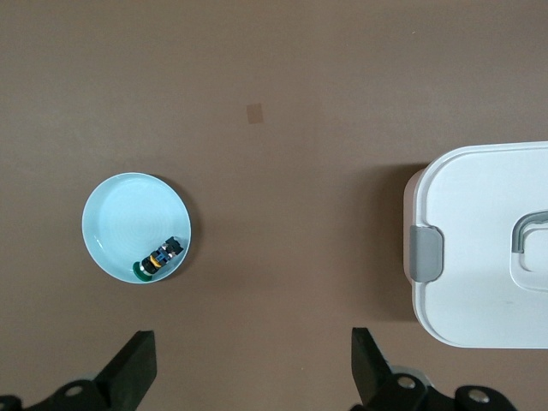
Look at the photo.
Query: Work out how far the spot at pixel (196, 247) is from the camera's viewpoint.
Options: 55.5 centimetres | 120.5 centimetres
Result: 55.5 centimetres
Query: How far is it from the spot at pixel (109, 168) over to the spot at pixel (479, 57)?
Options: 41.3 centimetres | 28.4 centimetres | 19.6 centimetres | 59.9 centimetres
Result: 59.9 centimetres
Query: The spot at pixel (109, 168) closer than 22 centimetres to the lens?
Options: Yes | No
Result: No
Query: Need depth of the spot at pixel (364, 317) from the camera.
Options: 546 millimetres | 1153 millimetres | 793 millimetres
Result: 546 millimetres
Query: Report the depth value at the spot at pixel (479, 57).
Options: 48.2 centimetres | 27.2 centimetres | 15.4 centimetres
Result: 48.2 centimetres
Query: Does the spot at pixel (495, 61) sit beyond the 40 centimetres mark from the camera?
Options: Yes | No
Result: Yes
